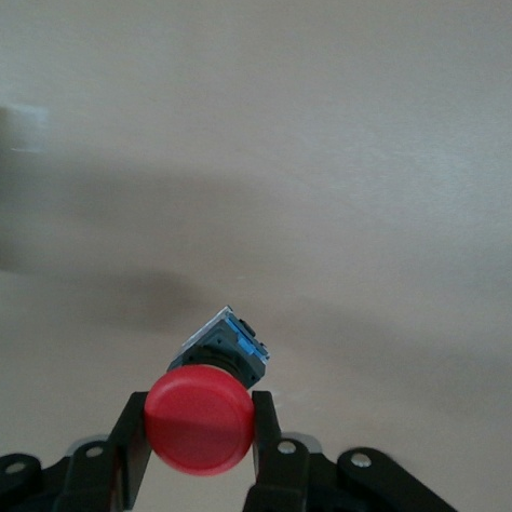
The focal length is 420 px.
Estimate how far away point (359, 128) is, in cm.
26.0
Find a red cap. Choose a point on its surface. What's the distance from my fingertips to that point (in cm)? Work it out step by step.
Where the fingertips would meet: at (201, 415), depth ≈ 16.4 cm
Red cap: at (199, 409), depth ≈ 13.7 cm
Ahead = object depth − fingertip depth = 13.7 − 16.4 = -2.7 cm
Right of the fingertips ≈ 0.1 cm
Down from the fingertips ≈ -1.2 cm
Straight-line distance = √(ahead² + right² + down²) = √((-2.7)² + 0.1² + (-1.2)²) = 3.0 cm
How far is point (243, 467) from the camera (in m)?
0.315
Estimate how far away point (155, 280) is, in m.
0.289
